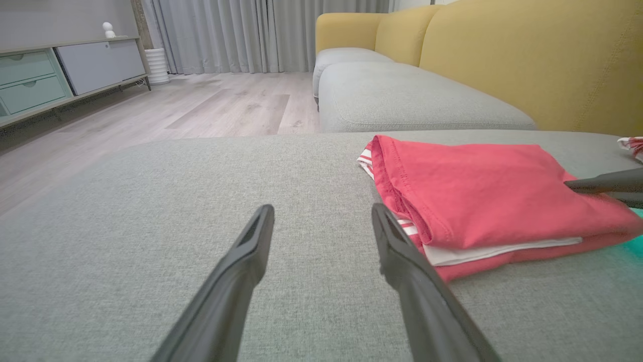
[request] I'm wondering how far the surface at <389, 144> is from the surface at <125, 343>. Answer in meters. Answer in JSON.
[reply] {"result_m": 0.257}
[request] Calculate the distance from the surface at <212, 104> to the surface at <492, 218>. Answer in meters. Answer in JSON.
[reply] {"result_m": 2.213}
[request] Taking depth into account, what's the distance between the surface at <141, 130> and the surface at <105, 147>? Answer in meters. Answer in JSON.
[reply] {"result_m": 0.256}
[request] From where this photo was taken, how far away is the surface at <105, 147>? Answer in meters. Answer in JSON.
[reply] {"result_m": 1.296}
